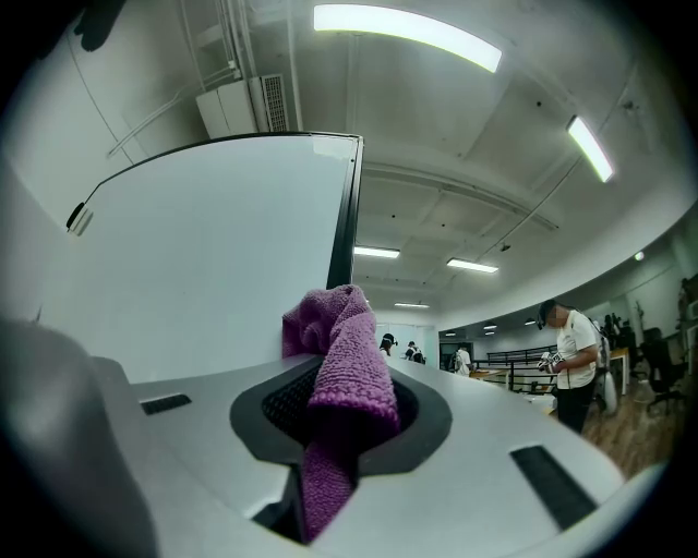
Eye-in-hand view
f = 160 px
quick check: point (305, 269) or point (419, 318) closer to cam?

Point (305, 269).

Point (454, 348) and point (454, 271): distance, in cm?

245.0 centimeters.

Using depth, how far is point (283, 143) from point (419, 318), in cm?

539.4 centimeters.

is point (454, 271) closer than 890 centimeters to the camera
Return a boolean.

True

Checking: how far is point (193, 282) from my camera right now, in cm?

13.2 centimeters.

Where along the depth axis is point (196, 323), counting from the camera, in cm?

11.8 centimeters.

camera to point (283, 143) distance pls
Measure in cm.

23.9 centimeters.

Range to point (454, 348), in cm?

441.3 centimeters.

